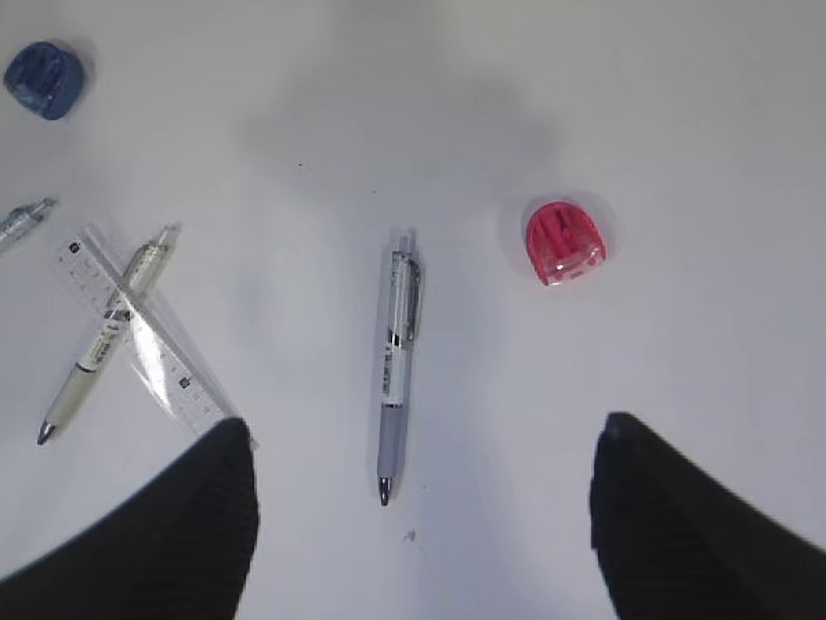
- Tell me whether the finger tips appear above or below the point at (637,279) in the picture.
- below
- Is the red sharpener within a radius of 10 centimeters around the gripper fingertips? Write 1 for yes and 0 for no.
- 0
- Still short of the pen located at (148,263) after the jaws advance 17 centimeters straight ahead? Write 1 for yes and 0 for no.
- 1
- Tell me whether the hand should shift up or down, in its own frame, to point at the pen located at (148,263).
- down
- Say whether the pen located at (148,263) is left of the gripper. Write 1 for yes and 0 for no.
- 1
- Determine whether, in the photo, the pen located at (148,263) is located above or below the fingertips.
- above
